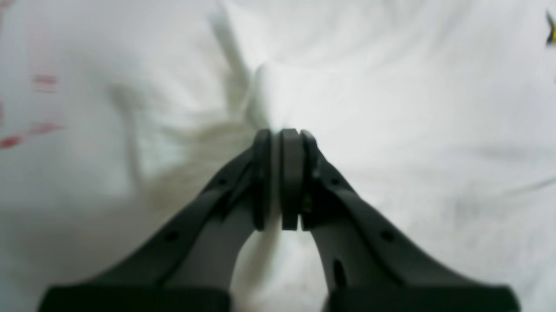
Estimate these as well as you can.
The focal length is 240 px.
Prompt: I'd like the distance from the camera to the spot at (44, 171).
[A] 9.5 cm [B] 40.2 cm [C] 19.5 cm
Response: C

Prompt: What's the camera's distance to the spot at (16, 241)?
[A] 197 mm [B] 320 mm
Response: A

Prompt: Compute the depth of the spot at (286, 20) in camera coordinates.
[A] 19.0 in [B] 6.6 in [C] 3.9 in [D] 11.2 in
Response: B

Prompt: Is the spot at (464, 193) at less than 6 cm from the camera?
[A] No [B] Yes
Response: A

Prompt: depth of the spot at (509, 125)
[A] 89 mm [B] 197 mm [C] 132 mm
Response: C

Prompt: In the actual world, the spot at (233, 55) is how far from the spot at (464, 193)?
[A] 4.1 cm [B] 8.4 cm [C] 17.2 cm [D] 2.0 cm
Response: C

